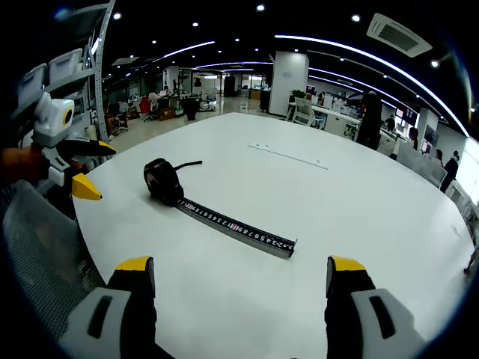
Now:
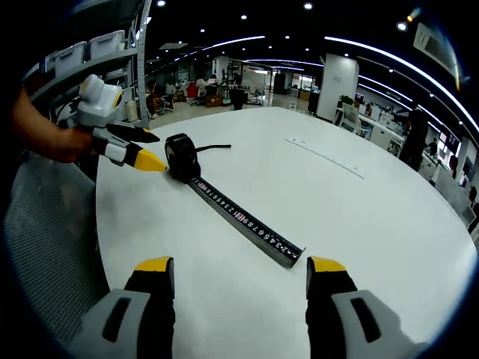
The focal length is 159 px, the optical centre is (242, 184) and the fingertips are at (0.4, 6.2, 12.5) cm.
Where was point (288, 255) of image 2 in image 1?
[285, 248]
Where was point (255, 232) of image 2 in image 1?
[252, 237]
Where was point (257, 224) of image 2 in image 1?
[251, 229]
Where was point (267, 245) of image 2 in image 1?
[265, 245]
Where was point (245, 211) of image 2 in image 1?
[238, 221]
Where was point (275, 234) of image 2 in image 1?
[269, 234]
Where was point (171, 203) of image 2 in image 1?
[161, 227]
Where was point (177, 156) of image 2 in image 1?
[160, 182]
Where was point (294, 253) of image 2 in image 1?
[289, 245]
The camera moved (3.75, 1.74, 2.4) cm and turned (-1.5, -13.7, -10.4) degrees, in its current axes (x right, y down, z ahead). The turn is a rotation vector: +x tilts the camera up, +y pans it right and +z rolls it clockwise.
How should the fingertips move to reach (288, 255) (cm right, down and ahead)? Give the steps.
In image 1: (285, 248)
Lens distortion: too large to triangulate
Depth by eye ≈ 17.1 cm
Right of the camera ≈ 5.5 cm
Down from the camera ≈ 8.5 cm
From the fingertips = (right, down, depth) - fingertips = (5.5, 8.5, 17.1) - (0.4, 6.2, 12.5) = (5.1, 2.3, 4.6) cm
Between the fingers? no
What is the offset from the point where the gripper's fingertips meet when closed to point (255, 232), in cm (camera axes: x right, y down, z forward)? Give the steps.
In image 1: (252, 237)
Lens distortion: small
Corrected for the turn = (252, 237) rotated by (1.5, 13.7, 10.4) degrees = (281, 239)
Disparity in x = 281 - 255 = 26 px
Pixels from centre = 281 - 242 = 39 px
Depth = (focal length * move right - pixels from centre * move ahead) / disparity = (159 * 3.75 - 39 * 2.4) / 26 = (596.25 - 93.6) / 26 = 502.65 / 26 = 19.3 cm
Right of the camera ≈ 1.6 cm
Down from the camera ≈ 6.0 cm
From the fingertips = (right, down, depth) - fingertips = (1.6, 6.0, 19.3) - (0.4, 6.2, 12.5) = (1.2, -0.2, 6.8) cm
Between the fingers? no
